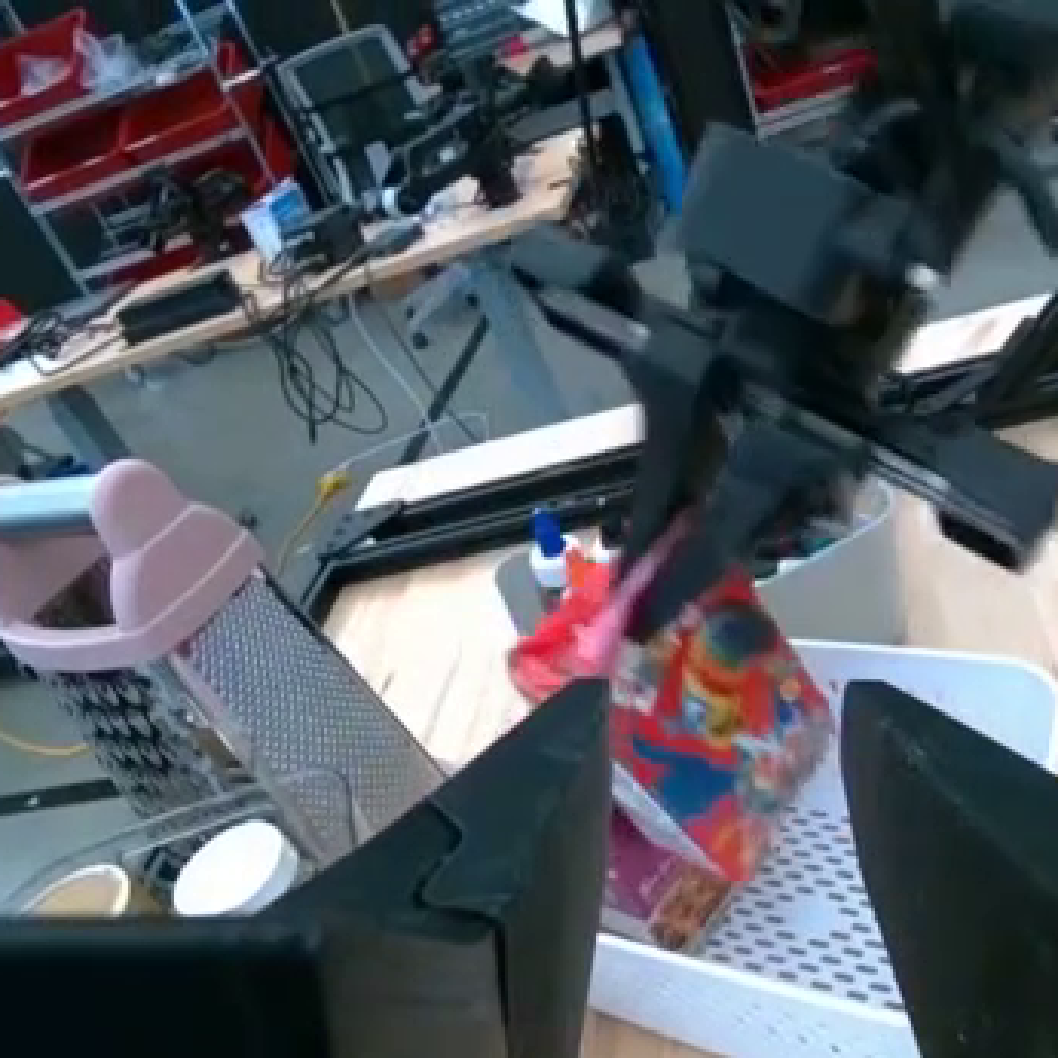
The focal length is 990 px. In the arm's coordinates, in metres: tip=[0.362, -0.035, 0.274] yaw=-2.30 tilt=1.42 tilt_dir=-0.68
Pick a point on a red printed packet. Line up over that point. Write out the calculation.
Red printed packet: at (710, 735)
Going straight down, the gripper lands: below the picture
Gap right in the picture: about -0.028 m
Gap up in the picture: about 0.162 m
Picture right, in the arm's axes = (cos(yaw), sin(yaw)) = (cos(-2.30), sin(-2.30)) = (-0.666, -0.746)
Picture up, in the arm's axes = (-sin(yaw), cos(yaw)) = (0.746, -0.666)
Move = gap right * picture right + gap up * picture up = -0.028 * (-0.666, -0.746) + 0.162 * (0.746, -0.666) = (0.140, -0.087) m
Target = tip + move = (0.362, -0.035) + (0.140, -0.087) = (0.502, -0.122) m
Length of the move = sqrt(0.140^2 + (-0.087)^2) = 0.165 m
Lined up before moving (within 0.02 m)? 0.165 >= 0.02, so no
